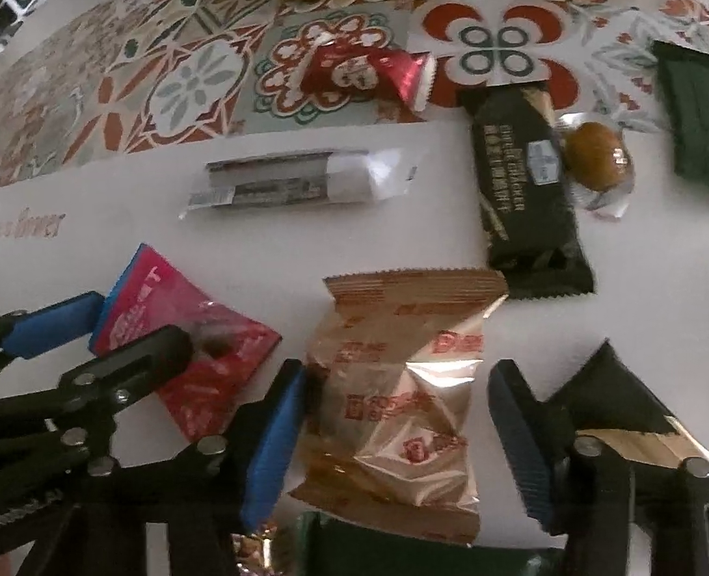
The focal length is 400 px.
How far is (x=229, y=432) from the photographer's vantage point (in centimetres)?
8.5

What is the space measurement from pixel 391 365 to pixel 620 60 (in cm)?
18.3

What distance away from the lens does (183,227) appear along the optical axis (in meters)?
0.182

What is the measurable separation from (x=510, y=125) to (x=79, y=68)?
41.5cm

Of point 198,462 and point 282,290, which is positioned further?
point 282,290

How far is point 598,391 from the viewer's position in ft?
0.351

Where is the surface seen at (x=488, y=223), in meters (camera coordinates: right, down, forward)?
(0.047, -0.022, 0.134)

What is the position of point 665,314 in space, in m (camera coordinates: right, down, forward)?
(0.111, 0.012, 0.113)

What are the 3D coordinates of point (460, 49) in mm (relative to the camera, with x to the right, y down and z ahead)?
(50, -117, 167)

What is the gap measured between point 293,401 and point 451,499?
0.164ft

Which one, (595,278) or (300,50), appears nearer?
(595,278)

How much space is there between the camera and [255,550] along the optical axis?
0.384ft

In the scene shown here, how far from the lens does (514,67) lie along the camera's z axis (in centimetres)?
15.6

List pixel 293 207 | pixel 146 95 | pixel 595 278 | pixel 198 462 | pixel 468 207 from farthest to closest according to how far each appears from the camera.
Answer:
pixel 146 95
pixel 293 207
pixel 468 207
pixel 595 278
pixel 198 462

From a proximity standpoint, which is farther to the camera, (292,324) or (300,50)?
(300,50)

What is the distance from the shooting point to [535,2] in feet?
0.540

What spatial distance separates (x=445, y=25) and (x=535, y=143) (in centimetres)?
9.8

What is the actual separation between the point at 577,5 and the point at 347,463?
24.7cm

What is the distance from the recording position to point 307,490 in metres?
0.117

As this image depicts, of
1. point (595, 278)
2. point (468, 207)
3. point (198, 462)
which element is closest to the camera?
point (198, 462)

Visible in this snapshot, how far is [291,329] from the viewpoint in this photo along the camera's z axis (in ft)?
0.499

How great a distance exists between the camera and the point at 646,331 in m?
0.114
